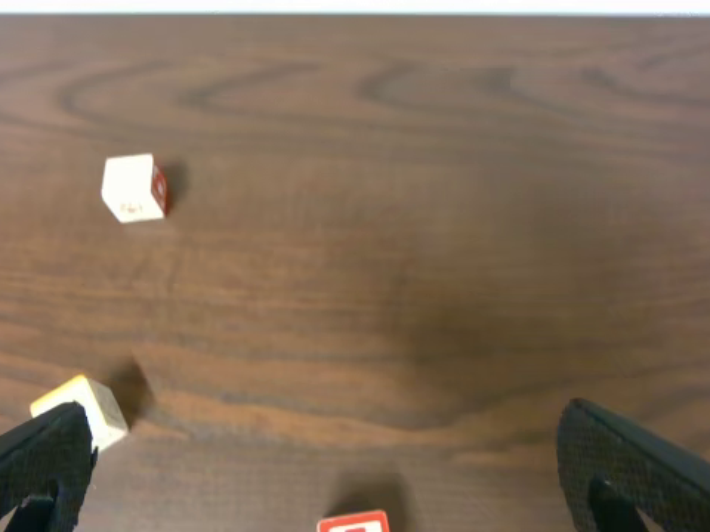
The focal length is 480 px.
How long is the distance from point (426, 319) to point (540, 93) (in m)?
0.202

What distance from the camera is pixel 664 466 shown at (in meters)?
0.069

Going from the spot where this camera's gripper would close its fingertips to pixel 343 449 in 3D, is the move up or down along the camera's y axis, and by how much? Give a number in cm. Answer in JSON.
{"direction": "down", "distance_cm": 6.0}

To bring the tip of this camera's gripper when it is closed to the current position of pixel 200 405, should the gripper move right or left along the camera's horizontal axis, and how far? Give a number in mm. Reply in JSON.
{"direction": "left", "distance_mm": 76}

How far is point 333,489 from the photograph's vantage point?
239 millimetres

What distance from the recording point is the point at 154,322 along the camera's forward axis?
27.6 centimetres

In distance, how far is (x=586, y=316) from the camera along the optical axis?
283 mm

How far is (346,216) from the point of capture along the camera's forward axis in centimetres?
31.2

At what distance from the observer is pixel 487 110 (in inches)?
13.97

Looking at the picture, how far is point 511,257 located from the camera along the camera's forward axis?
300 mm

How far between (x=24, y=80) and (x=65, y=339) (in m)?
0.241

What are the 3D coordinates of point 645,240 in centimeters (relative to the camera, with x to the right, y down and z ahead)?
(17.7, -1.6, 30.6)

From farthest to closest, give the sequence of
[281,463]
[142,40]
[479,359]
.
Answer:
1. [142,40]
2. [479,359]
3. [281,463]

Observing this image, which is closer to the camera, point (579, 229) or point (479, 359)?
point (479, 359)

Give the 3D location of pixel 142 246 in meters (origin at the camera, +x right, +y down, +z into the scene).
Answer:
(-0.137, -0.013, 0.300)

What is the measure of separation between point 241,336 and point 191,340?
3.0 centimetres

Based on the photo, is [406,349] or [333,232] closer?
[406,349]

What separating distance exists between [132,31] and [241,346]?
1.006 feet

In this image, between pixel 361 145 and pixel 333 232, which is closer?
pixel 333 232

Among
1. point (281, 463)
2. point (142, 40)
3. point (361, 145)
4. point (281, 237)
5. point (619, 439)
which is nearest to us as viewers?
point (619, 439)

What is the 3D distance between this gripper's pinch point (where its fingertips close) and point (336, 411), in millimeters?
167

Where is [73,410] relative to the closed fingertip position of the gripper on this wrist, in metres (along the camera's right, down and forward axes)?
(-0.047, -0.006, -0.006)

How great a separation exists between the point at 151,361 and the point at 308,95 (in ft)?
0.731

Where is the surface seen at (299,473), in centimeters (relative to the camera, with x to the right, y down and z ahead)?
(-2.8, 10.5, 24.2)

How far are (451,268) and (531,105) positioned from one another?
0.150 meters

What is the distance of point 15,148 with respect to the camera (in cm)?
33.6

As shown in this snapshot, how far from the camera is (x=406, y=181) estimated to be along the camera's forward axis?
32.5 cm
